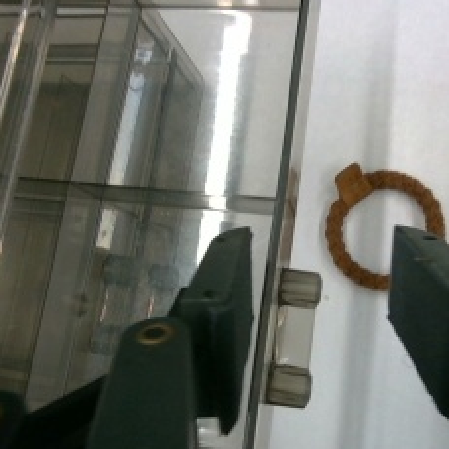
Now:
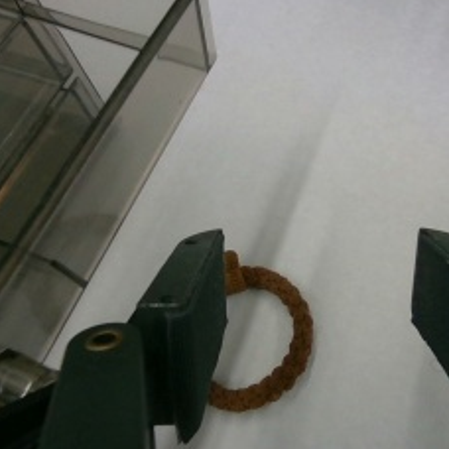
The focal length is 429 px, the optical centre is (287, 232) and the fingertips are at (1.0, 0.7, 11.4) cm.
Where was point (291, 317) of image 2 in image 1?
[420, 204]
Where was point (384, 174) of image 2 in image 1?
out of view
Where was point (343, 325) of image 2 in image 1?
out of view
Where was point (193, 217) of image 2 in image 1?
[305, 144]
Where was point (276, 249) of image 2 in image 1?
[387, 151]
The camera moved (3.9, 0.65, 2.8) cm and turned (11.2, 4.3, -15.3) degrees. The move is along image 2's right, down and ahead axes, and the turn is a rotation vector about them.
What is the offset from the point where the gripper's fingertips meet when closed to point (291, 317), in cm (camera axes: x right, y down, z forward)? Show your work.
Same point in image 1: (420, 204)
Lens distortion: small
Corrected for the turn = (420, 204) rotated by (-11.2, -4.3, 15.3) degrees = (379, 319)
Disparity in x = 379 - 291 = 88 px
Pixels from centre = 379 - 287 = 92 px
Depth = (focal length × move right - pixels from centre × move ahead) / disparity = (429 × 3.9 - 92 × 2.8) / 88 = (1673.1 - 257.6) / 88 = 1415.5 / 88 = 16.1 cm
Right of the camera = (x - centre x) × depth / focal length = (291 - 287) × 16.1 / 429 = 0.2 cm
Down from the camera = (y - centre y) × depth / focal length = (317 - 232) × 16.1 / 429 = 3.2 cm
Offset = (right, down, depth) - fingertips = (0.2, 3.2, 16.1) - (1.0, 0.7, 11.4) = (-0.8, 2.5, 4.7) cm
Between the fingers? no
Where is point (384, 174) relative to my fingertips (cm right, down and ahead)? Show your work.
Same point in image 1: out of view, so can't triangulate
Depth ≈ 19.2 cm
Right of the camera = (x - centre x) × depth / focal length = (384 - 287) × 19.2 / 429 = 4.3 cm
Down from the camera = (y - centre y) × depth / focal length = (174 - 232) × 19.2 / 429 = -2.6 cm
Offset = (right, down, depth) - fingertips = (4.3, -2.6, 19.2) - (1.0, 0.7, 11.4) = (3.3, -3.3, 7.8) cm
Between the fingers? no
